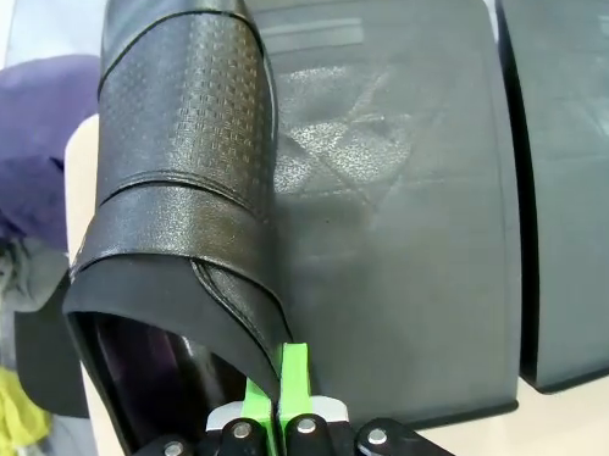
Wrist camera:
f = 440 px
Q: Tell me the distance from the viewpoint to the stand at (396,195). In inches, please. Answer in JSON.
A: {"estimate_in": 8.8}
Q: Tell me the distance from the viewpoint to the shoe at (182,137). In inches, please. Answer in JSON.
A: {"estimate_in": 5.5}
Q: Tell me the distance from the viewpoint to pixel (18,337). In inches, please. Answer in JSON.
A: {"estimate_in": 31.5}
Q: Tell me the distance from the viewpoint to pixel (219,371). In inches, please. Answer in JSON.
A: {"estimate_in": 6.1}
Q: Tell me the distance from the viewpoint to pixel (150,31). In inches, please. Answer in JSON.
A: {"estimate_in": 6.1}
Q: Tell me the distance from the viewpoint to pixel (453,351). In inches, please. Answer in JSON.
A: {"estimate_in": 9.1}
